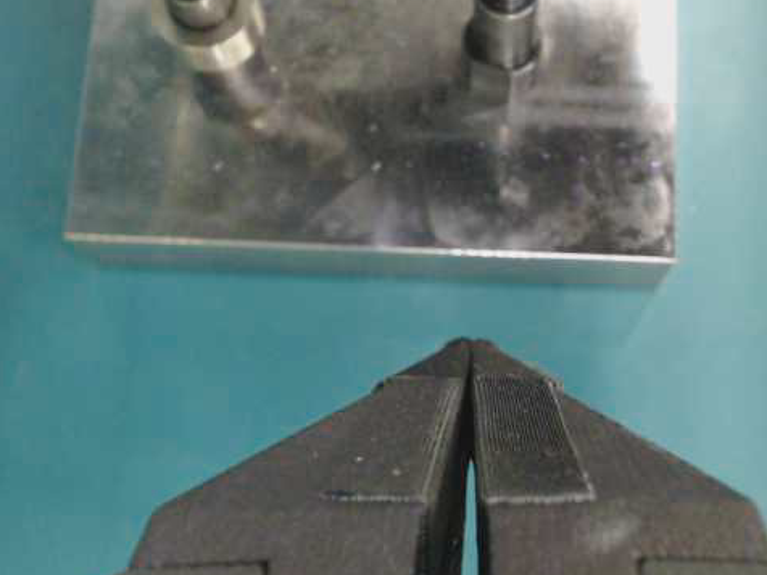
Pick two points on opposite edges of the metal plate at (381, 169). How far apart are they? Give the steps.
Actual size ≈ 14.4 cm
Edge pixels: (84, 109), (673, 115)
Apparent size = √((673 - 84)² + (115 - 109)²) = 589 px
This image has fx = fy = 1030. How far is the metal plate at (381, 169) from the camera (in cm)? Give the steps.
Depth = focal length × actual size / apparent size = 1030 × 14.4 / 589 = 25.2 cm
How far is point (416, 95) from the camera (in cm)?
25.1
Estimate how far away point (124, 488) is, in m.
0.25
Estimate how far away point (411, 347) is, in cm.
25.7
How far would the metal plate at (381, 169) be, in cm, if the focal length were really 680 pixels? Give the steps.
Depth = focal length × actual size / apparent size = 680 × 14.4 / 589 = 16.6 cm
